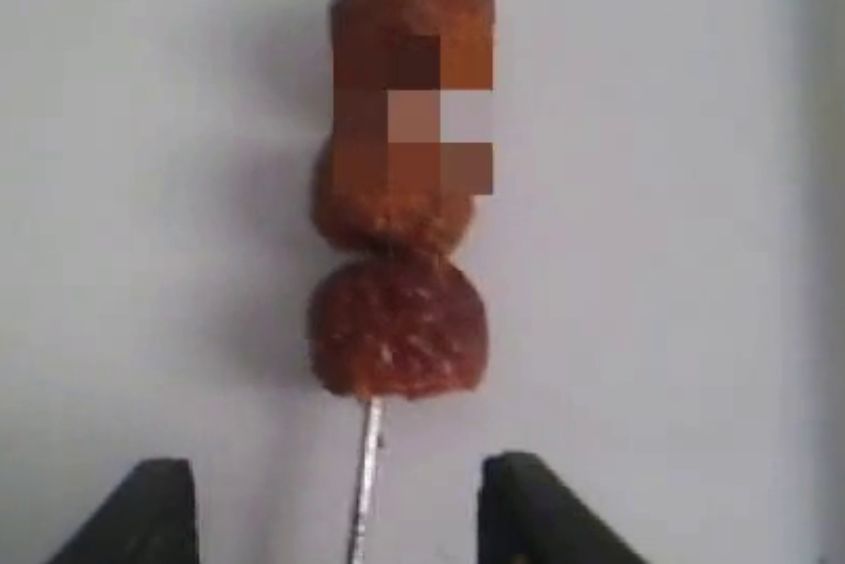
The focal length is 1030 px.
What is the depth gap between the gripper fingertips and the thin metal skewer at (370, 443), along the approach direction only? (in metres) 0.041 m
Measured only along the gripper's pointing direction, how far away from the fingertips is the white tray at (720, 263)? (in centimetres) 4.6 cm
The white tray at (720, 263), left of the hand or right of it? right
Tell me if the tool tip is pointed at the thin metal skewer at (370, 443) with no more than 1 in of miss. yes
